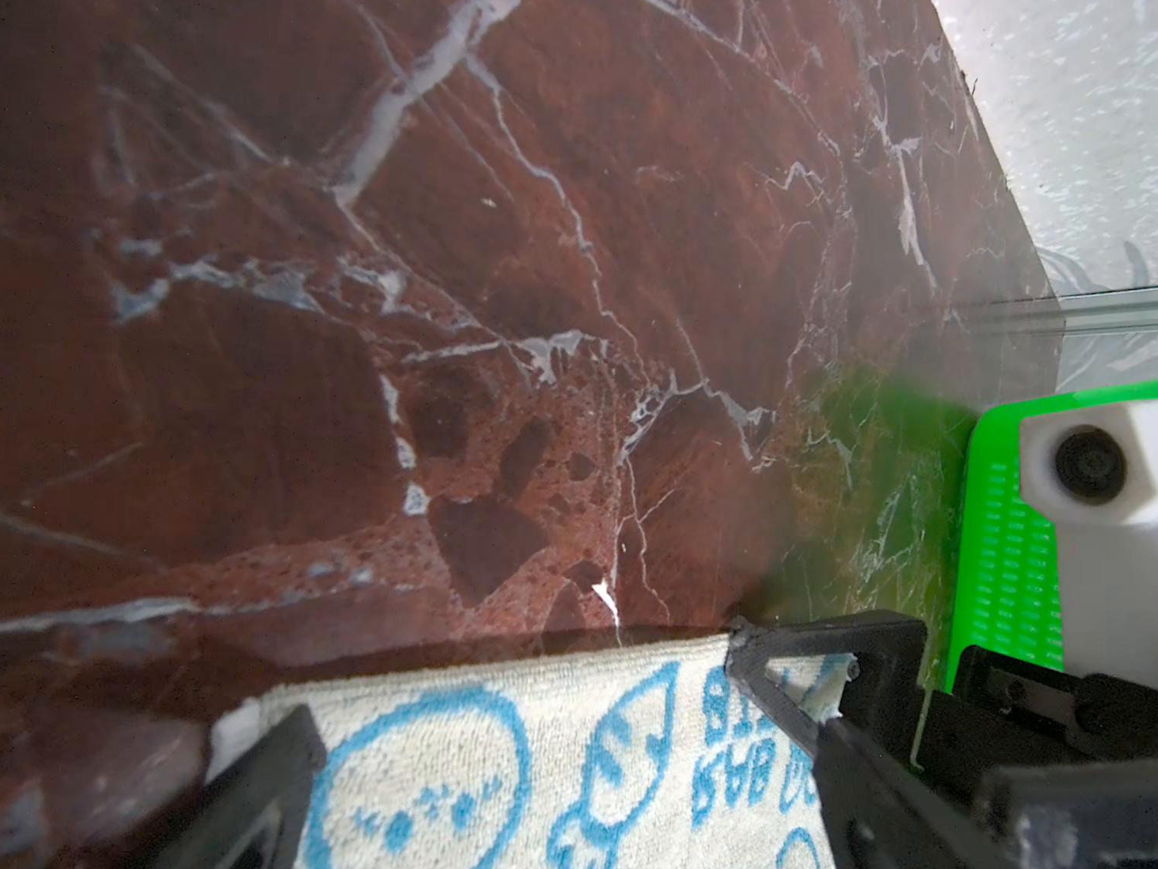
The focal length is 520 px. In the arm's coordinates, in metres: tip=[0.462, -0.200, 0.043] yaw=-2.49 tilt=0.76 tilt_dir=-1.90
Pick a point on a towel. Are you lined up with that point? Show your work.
Towel: pixel (575, 785)
Spot straight below the gripper: (468, 684)
Error right in the image ≈ 0.030 m
Error up in the image ≈ -0.034 m
Image right, in the arm's axes = (cos(yaw), sin(yaw)) = (cos(-2.49), sin(-2.49)) = (-0.795, -0.606)
Image up, in the arm's axes = (-sin(yaw), cos(yaw)) = (0.606, -0.795)
Move = error right * image right + error up * image up = 0.030 * (-0.795, -0.606) + (-0.034) * (0.606, -0.795) = (-0.044, 0.009) m
New position = tip + move = (0.462, -0.200) + (-0.044, 0.009) = (0.418, -0.191) m
Length of the move = sqrt((-0.044)^2 + 0.009^2) = 0.045 m
Lined up (within 0.02 m)? 0.045 >= 0.02, so no
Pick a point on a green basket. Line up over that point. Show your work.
Green basket: pixel (1006, 601)
Spot straight below the gripper: (468, 684)
Error right in the image ≈ 0.351 m
Error up in the image ≈ -0.049 m (as if seen from straight overhead; perspective puts the point's pixel above the landing spot)
Image right, in the arm's axes = (cos(yaw), sin(yaw)) = (cos(-2.49), sin(-2.49)) = (-0.795, -0.606)
Image up, in the arm's axes = (-sin(yaw), cos(yaw)) = (0.606, -0.795)
Move = error right * image right + error up * image up = 0.351 * (-0.795, -0.606) + (-0.049) * (0.606, -0.795) = (-0.309, -0.174) m
New position = tip + move = (0.462, -0.200) + (-0.309, -0.174) = (0.153, -0.374) m
Length of the move = sqrt((-0.309)^2 + (-0.174)^2) = 0.355 m
Lined up before the move (within 0.02 m)? 0.355 >= 0.02, so no
